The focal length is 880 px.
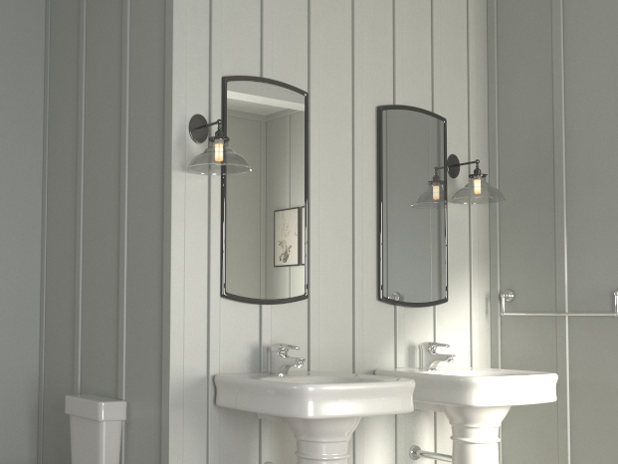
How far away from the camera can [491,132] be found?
4332mm

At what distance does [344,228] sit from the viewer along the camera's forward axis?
370 centimetres

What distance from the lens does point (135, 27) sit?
3452 mm

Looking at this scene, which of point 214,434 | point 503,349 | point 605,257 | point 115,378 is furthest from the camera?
point 503,349

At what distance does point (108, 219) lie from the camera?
11.6 ft

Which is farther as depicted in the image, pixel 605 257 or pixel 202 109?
pixel 605 257

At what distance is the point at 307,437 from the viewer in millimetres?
3037

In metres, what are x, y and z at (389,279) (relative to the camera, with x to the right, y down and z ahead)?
(0.34, 0.20, 3.83)

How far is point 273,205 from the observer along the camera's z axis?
344cm

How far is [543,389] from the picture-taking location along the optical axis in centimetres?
357

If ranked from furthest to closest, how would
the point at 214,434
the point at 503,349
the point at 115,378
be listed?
the point at 503,349 > the point at 115,378 > the point at 214,434

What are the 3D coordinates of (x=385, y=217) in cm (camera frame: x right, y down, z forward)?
(32, -6, 384)

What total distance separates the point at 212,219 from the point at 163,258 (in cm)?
24

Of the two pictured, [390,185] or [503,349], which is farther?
[503,349]

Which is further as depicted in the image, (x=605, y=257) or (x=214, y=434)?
(x=605, y=257)

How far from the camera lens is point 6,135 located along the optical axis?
13.0ft

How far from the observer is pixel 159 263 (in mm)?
3209

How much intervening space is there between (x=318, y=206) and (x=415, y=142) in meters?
0.64

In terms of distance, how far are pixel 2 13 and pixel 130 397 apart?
76.6 inches

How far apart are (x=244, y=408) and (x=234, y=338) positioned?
1.17 ft

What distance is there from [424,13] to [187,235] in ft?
5.43

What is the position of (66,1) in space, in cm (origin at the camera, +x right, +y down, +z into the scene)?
(-111, -106, 398)

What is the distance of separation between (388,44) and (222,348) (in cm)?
157
